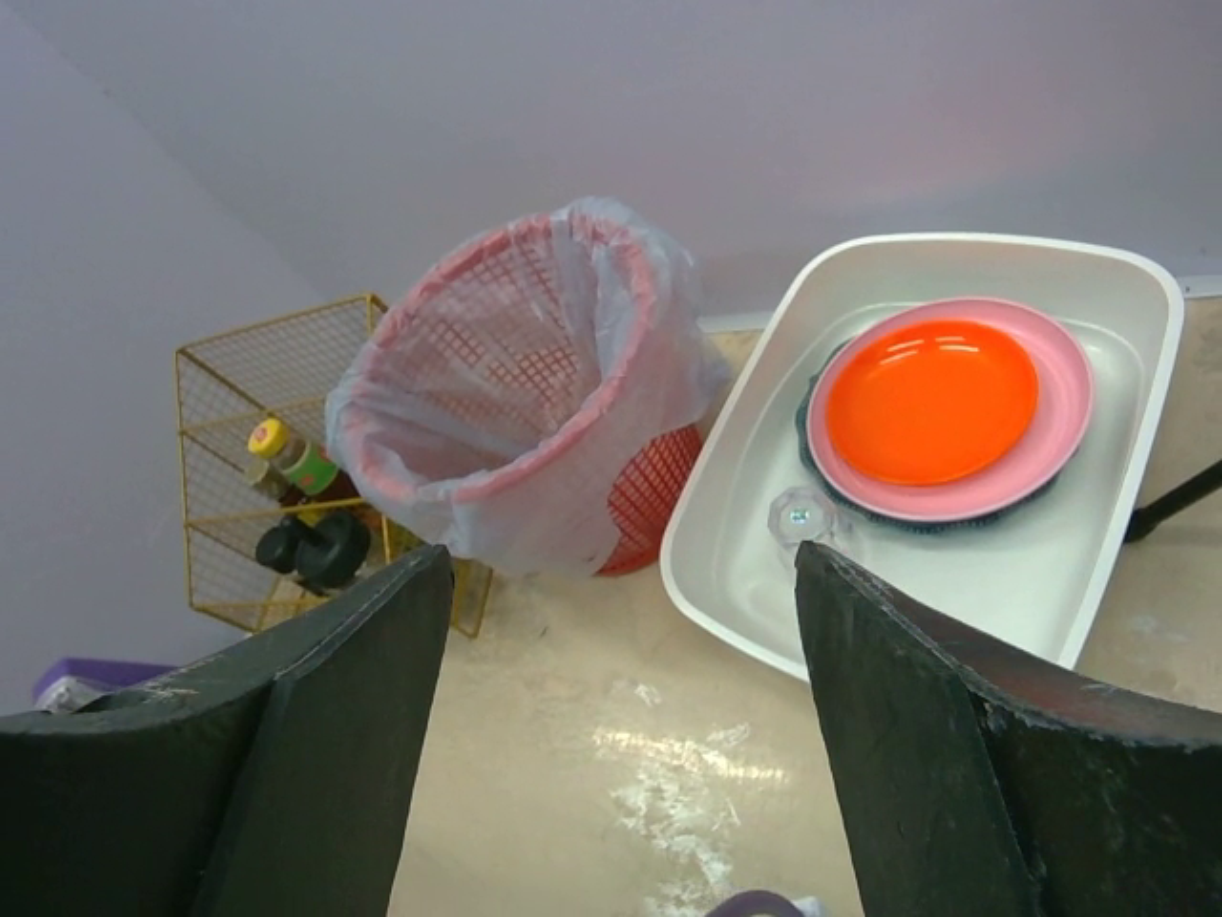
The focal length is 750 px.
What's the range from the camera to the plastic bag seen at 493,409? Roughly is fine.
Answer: That's 0.67 meters.
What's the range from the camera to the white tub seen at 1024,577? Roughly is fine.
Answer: That's 0.51 meters.
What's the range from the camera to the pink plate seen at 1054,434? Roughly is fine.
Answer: That's 0.50 meters.
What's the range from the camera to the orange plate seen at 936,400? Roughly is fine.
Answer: That's 0.56 meters.
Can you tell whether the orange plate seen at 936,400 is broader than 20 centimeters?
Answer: no
